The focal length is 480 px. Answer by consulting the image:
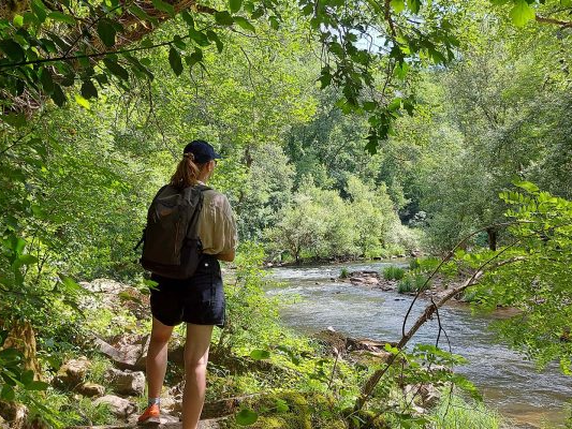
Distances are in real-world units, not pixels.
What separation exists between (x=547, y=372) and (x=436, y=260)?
24.0ft

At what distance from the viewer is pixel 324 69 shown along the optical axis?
201 centimetres

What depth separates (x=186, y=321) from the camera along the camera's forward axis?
8.17 ft

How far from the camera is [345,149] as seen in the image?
4776cm

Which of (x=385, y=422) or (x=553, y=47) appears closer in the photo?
(x=385, y=422)

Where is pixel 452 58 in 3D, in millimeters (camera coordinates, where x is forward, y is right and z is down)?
(1784, 620, -582)

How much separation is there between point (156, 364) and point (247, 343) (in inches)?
113

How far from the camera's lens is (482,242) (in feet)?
72.0

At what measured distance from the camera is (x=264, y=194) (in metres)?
30.6

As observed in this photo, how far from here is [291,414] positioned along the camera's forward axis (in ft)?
9.49

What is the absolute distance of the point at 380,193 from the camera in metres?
40.5

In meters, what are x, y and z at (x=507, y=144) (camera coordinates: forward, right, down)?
(15.83, 7.29, -2.32)

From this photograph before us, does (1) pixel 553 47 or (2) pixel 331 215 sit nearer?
(1) pixel 553 47

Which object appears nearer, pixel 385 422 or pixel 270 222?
pixel 385 422

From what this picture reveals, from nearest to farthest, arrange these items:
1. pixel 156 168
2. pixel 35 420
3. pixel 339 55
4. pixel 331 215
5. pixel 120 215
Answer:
pixel 339 55
pixel 35 420
pixel 120 215
pixel 156 168
pixel 331 215

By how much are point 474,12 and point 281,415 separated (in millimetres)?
7351

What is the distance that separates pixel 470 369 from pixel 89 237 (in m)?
7.64

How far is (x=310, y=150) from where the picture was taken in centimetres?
4714

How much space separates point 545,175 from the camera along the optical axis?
42.6 feet

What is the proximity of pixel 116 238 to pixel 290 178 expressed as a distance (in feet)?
111

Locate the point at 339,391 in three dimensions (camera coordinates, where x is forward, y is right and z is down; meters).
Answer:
(3.71, 0.42, 1.38)

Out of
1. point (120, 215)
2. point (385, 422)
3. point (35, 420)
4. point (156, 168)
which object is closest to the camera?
point (35, 420)

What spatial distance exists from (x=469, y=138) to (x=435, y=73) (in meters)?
5.03
